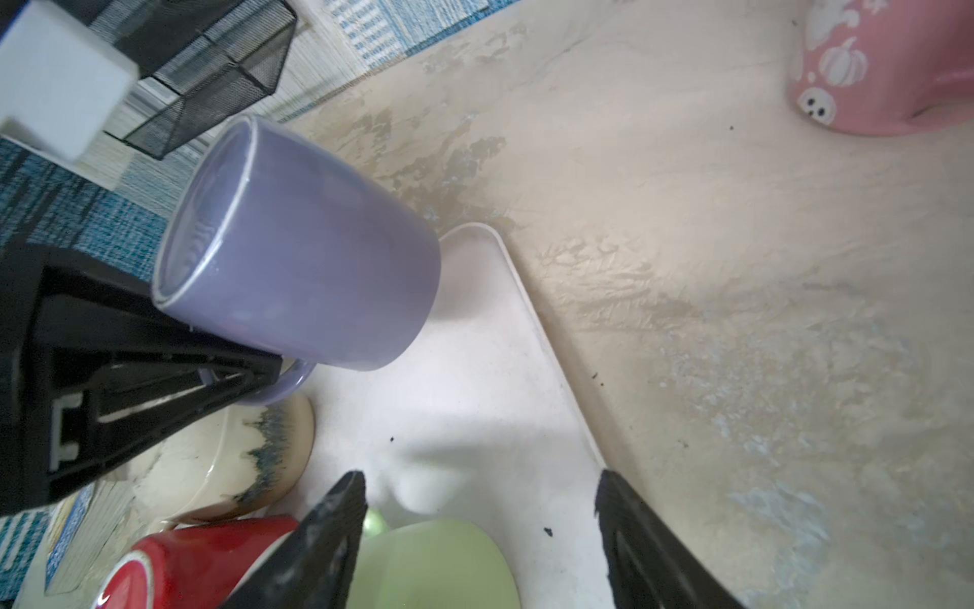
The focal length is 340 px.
> If a flashlight at the lavender mug seen at <299, 263> were aimed straight at the pink mug seen at <884, 60>, which way across the photo would its beam point, left or right?
Right.
> If a horizontal line swept up the image from its bottom edge, which would it touch first, the pink mug seen at <884, 60> or the lavender mug seen at <299, 263>?
The lavender mug.
> To crop the pink mug seen at <884, 60> out of the photo while keeping the lavender mug seen at <299, 263>, which edge should you trim from: top or bottom?
Top.
> Does the pink mug seen at <884, 60> sit sideways between the lavender mug seen at <299, 263> and the image's right edge?
Yes.
